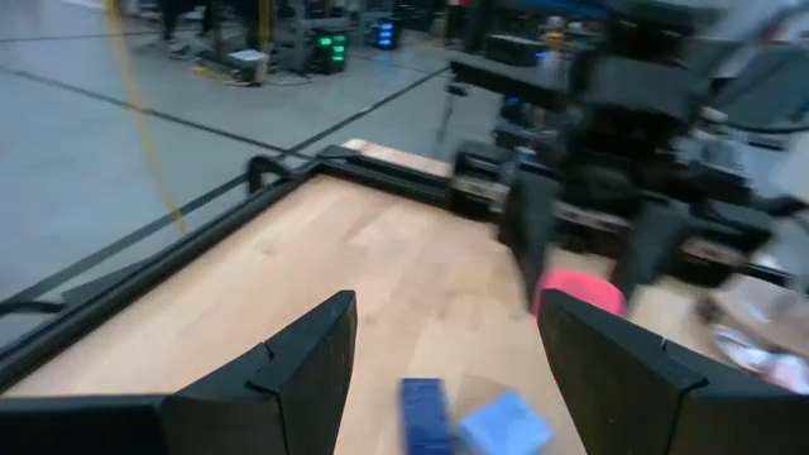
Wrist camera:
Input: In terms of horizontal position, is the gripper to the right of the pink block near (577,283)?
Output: nope
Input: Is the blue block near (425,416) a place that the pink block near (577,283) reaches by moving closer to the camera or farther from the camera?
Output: farther
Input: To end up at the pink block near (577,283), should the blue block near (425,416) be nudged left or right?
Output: right
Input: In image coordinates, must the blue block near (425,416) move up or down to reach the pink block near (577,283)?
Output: up
